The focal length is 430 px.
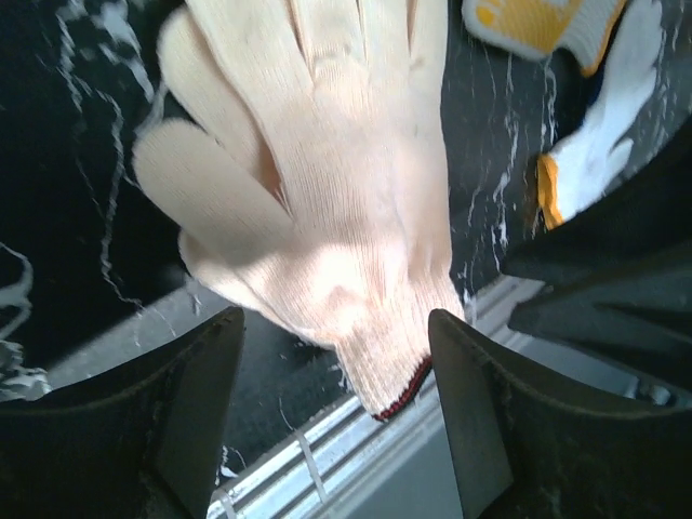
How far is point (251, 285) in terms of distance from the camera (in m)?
0.169

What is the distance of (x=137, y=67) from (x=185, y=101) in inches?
0.65

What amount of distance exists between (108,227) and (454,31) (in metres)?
0.193

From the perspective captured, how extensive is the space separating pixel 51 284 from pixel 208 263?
0.164 feet

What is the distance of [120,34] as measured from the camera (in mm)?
126

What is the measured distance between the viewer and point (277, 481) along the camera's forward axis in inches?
9.07

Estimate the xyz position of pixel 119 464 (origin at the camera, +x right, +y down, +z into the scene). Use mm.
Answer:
(-34, 31, 65)

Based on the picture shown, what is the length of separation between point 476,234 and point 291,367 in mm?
159

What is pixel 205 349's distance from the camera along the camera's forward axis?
0.342 ft

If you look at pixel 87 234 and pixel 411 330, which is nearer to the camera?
pixel 87 234

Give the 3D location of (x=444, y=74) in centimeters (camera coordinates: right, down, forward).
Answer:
(5.7, -10.1, 22.4)

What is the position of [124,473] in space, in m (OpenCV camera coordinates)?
(-0.034, 0.033, 0.067)

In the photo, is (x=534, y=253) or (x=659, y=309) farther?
(x=534, y=253)

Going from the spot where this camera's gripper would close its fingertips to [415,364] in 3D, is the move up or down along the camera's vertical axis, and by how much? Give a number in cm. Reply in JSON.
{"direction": "down", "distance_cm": 3.1}

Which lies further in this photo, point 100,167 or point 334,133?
point 334,133

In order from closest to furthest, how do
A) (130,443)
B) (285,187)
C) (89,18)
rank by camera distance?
(130,443), (89,18), (285,187)

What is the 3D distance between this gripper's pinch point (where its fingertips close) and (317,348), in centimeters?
7.7

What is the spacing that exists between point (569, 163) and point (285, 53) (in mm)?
265

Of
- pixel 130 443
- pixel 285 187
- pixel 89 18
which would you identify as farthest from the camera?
pixel 285 187

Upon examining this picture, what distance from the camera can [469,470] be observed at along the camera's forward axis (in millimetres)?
100

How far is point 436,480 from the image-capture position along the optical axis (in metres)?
0.354

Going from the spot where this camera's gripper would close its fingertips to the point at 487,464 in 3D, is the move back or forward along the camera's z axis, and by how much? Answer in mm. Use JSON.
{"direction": "back", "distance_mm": 61}

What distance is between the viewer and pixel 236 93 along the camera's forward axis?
0.147 metres

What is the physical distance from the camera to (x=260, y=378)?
0.201 m

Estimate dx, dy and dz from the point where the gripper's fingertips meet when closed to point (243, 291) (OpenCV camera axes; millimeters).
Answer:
(-37, -7, 21)

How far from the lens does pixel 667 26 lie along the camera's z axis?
0.408 meters
